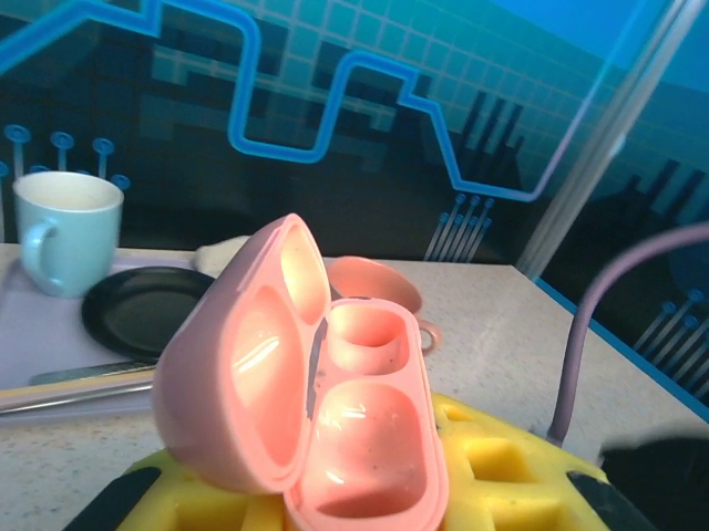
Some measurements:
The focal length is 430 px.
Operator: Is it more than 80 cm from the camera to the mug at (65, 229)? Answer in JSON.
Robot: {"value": false}
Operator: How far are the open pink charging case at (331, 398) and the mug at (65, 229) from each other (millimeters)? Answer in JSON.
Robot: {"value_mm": 398}
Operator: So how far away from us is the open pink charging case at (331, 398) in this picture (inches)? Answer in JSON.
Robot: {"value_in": 2.7}
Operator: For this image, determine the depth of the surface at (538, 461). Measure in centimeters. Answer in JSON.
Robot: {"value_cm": 6.4}
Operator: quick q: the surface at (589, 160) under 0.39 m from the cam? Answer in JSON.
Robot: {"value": false}
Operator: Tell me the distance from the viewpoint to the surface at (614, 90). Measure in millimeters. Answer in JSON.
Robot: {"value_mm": 765}
